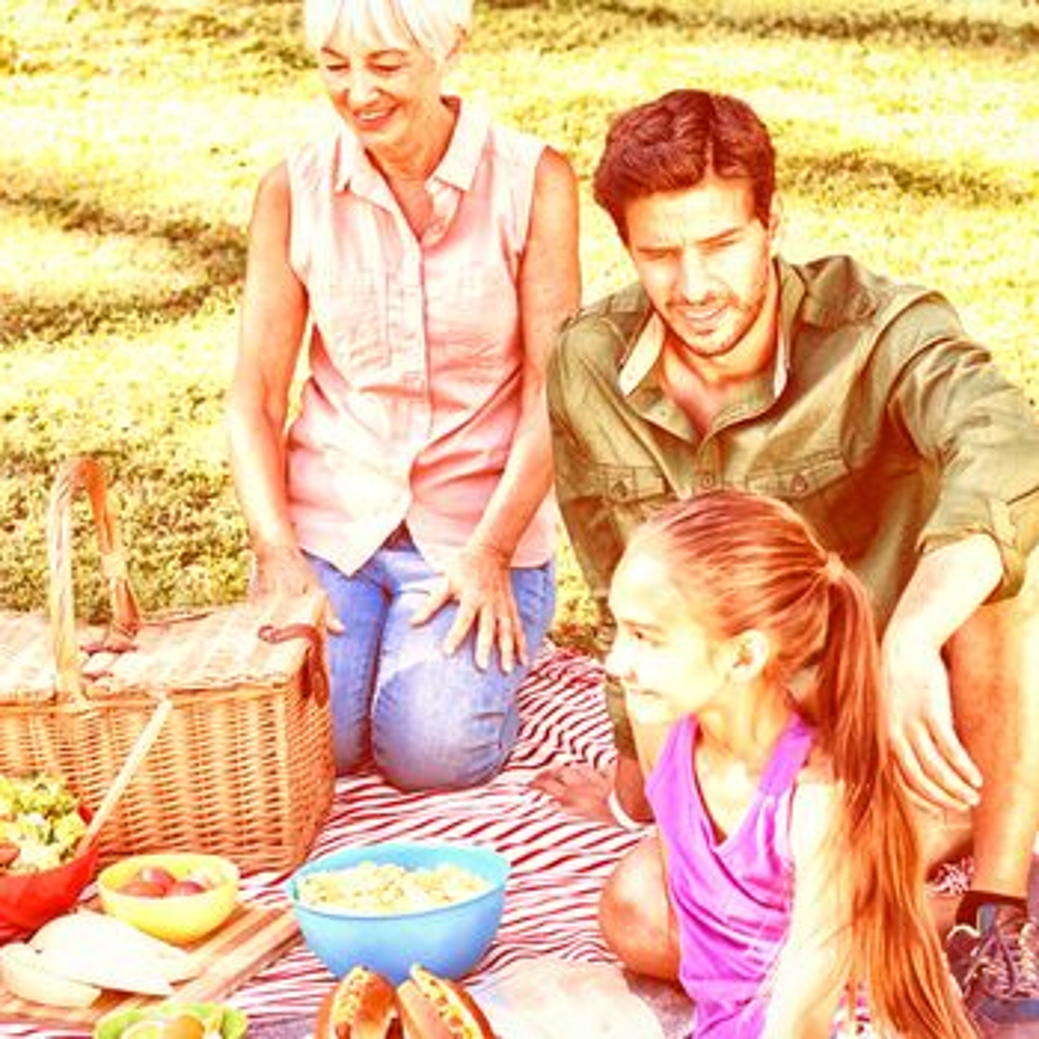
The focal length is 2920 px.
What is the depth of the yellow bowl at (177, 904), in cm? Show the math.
Edges: (94, 896), (240, 903)
Real span ≈ 23.7 cm
Span in the image = sqrt((240 - 94)^2 + (903 - 896)^2) = 146 px
Depth = focal length * real span / span in the image = 2920 * 23.7 / 146 = 474.0 cm
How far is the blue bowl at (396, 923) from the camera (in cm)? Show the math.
Edges: (284, 888), (508, 888)
Real span ≈ 34.9 cm
Span in the image = 508 - 284 = 224 px
Depth = focal length * real span / span in the image = 2920 * 34.9 / 224 = 454.9 cm
